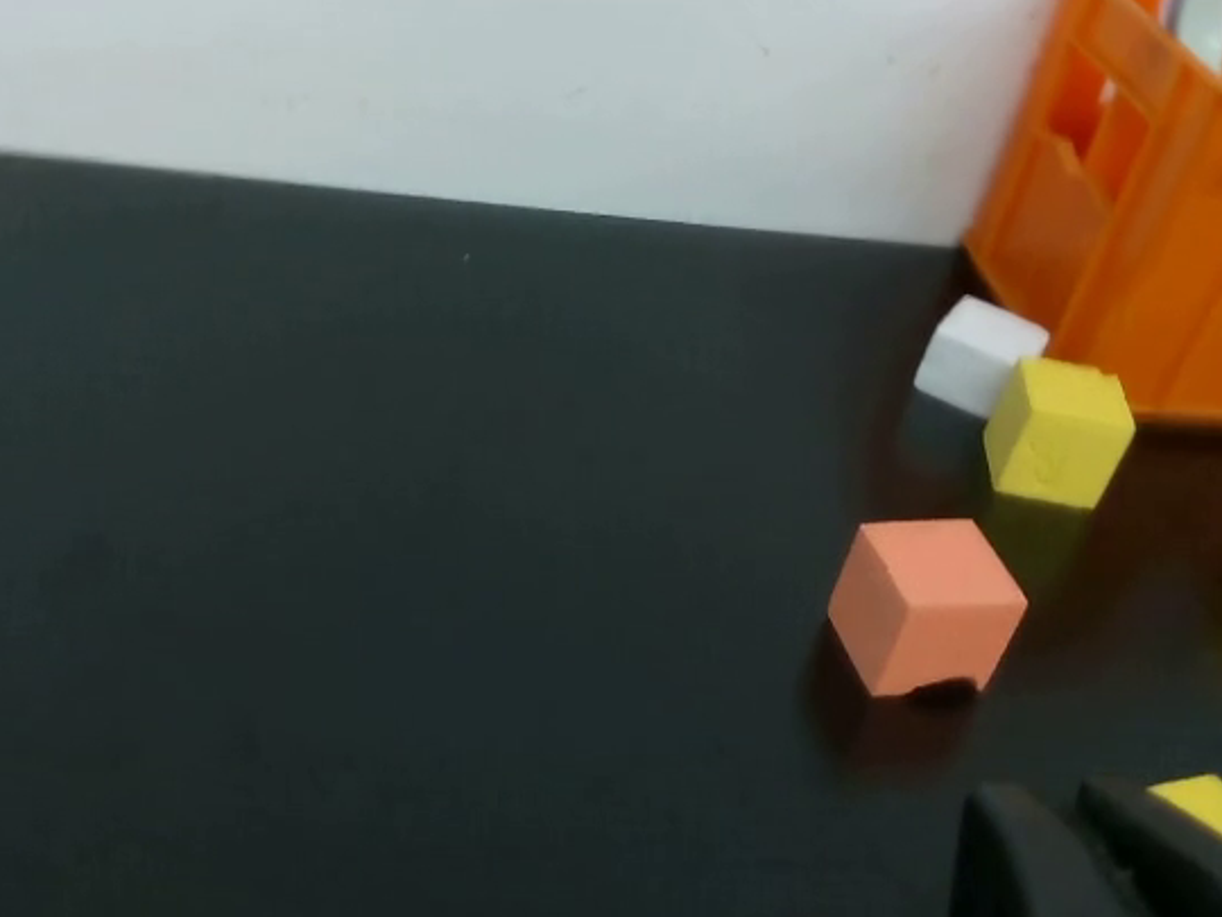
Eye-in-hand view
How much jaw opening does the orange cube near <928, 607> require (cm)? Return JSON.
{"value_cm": 5.8}
